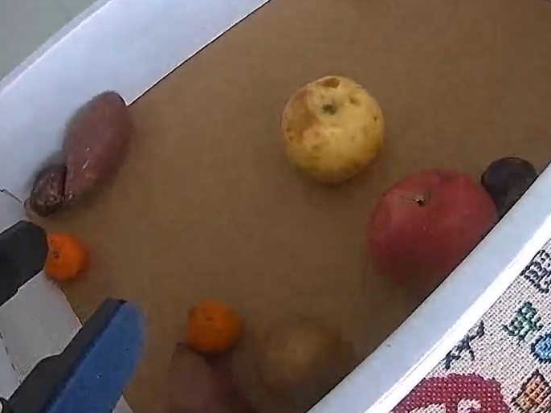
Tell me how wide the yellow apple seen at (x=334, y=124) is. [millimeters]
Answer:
About 60 mm, judging by the image.
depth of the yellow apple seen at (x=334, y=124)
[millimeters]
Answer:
It's roughly 278 mm from the lens.
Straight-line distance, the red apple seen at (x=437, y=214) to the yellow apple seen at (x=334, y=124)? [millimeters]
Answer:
I get 83 mm.
